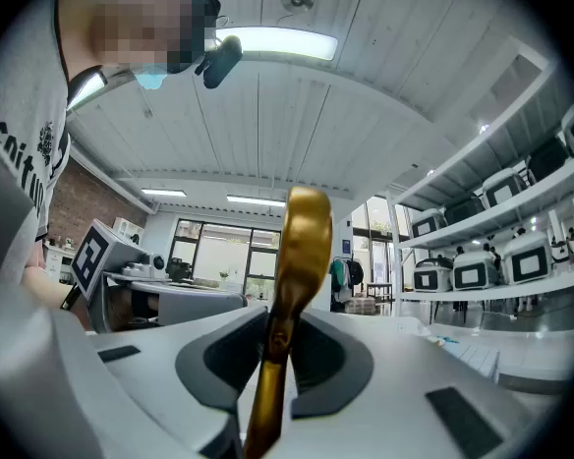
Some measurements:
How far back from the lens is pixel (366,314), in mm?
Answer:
It's roughly 2785 mm from the lens.
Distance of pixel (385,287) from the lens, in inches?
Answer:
Depth: 141.0 in.
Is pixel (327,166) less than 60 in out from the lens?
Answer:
No.
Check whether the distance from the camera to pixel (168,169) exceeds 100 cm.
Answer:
Yes.
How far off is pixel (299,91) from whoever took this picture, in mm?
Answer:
Somewhere near 1178 mm.
